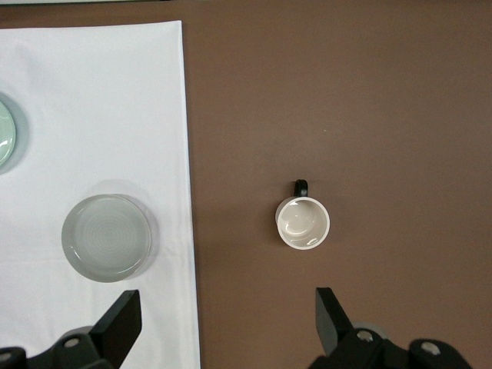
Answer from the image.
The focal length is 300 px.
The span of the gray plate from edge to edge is 19 centimeters.
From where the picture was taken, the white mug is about 61 centimeters away.
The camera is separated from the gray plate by 62 centimeters.
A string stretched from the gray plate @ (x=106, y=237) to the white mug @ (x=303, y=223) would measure 41 centimeters.
